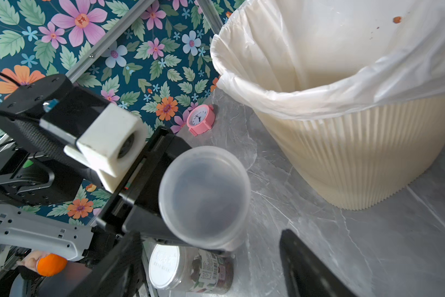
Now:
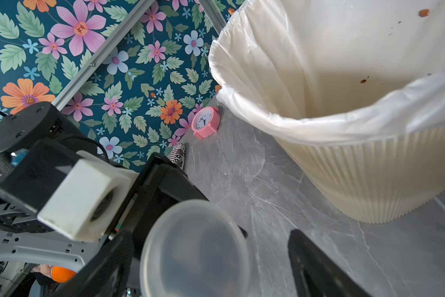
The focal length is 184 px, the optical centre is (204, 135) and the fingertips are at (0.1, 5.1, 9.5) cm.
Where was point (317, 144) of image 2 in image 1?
[305, 118]
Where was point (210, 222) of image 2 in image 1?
[219, 171]
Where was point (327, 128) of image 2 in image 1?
[313, 97]
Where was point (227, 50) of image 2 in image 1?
[227, 44]
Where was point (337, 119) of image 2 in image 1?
[321, 89]
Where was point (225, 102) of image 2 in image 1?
[225, 86]
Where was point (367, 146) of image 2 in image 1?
[346, 118]
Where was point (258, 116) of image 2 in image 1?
[256, 93]
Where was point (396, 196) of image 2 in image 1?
[372, 179]
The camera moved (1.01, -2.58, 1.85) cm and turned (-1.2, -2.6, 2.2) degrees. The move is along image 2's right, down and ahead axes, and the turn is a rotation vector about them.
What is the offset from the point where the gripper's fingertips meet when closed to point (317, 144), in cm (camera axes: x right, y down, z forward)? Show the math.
In image 1: (305, 118)
Lens distortion: small
Without the rotation = (305, 118) rotated by (1.2, 2.6, -2.2) degrees = (316, 109)
Parallax in y = 109 − 144 = -35 px
Pixels from centre = 109 − 135 = -26 px
Depth = (focal length × move down − pixels from centre × move ahead) ÷ parallax = (184 × (-2.58) − (-26) × 1.85) ÷ (-35) = (-474.72 − (-48.1)) ÷ (-35) = -426.62 ÷ (-35) = 12.2 cm
Right of the camera = (x − centre x) × depth ÷ focal length = (317 − 204) × 12.2 ÷ 184 = 7.5 cm
Down from the camera = (y − centre y) × depth ÷ focal length = (144 − 135) × 12.2 ÷ 184 = 0.6 cm
From the fingertips = (right, down, depth) − fingertips = (7.5, 0.6, 12.2) − (0.1, 5.1, 9.5) = (7.4, -4.5, 2.7) cm
Between the fingers? no
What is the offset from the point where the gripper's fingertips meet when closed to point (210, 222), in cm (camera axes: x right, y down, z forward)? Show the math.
In image 1: (219, 171)
Lens distortion: small
Without the rotation = (219, 171) rotated by (1.2, 2.6, -2.2) degrees = (229, 166)
Parallax in y = 166 − 222 = -56 px
Pixels from centre = 166 − 135 = 31 px
Depth = (focal length × move down − pixels from centre × move ahead) ÷ parallax = (184 × (-2.58) − 31 × 1.85) ÷ (-56) = (-474.72 − 57.35) ÷ (-56) = -532.07 ÷ (-56) = 9.5 cm
Right of the camera ≈ 0.3 cm
Down from the camera ≈ 4.2 cm
From the fingertips = (right, down, depth) − fingertips = (0.3, 4.2, 9.5) − (0.1, 5.1, 9.5) = (0.2, -0.9, 0.0) cm
Between the fingers? yes
